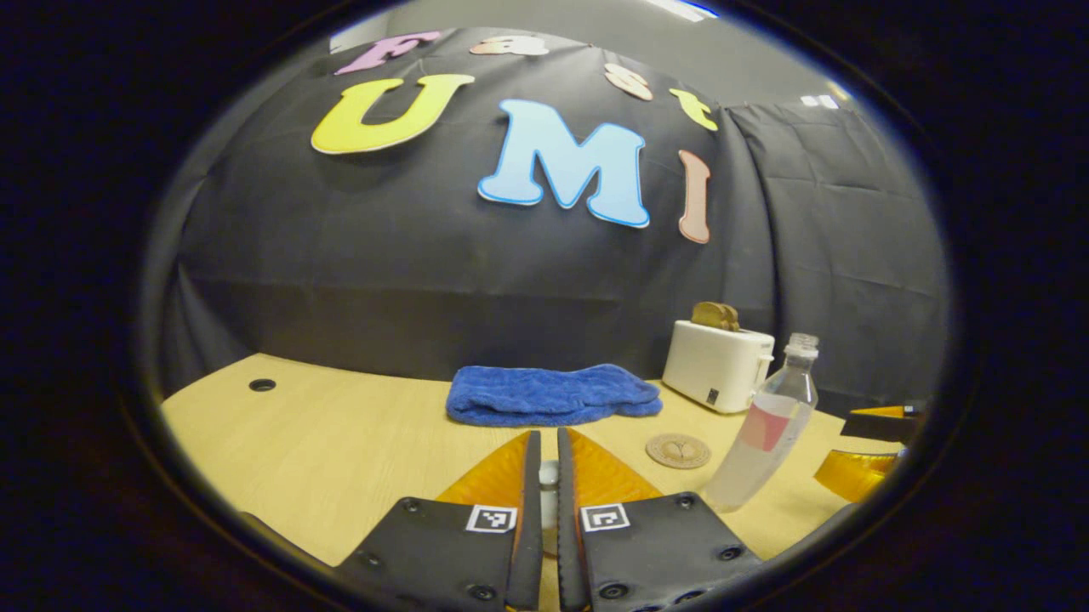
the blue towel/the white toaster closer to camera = blue towel
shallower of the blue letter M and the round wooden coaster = round wooden coaster
